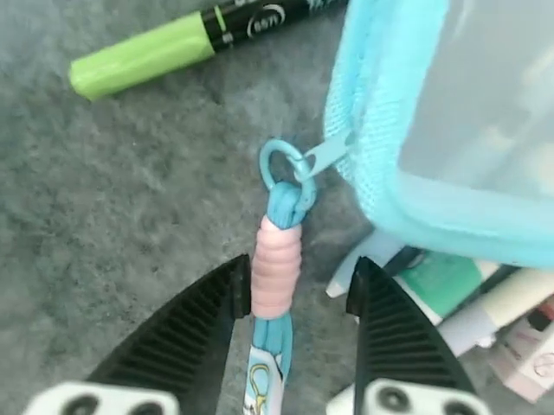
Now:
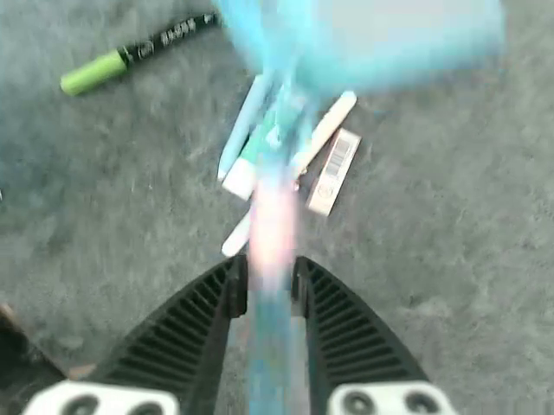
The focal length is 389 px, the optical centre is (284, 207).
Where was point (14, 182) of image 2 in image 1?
out of view
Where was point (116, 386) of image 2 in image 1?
on the gripper
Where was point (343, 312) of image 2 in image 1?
on the gripper
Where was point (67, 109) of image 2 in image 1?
[86, 120]
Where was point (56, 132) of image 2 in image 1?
[62, 163]
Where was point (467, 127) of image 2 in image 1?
out of view
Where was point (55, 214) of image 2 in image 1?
[56, 305]
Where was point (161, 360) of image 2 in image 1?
on the gripper
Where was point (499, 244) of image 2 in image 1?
out of view
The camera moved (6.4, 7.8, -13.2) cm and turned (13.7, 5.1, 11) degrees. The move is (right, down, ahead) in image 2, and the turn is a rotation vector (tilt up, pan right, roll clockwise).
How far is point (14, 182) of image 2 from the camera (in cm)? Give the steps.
Same point in image 1: out of view, so can't triangulate
Depth by eye: about 24.7 cm
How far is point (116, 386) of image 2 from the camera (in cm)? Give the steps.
Same point in image 1: it moves with the camera, so can't triangulate
Depth by eye: about 7.8 cm
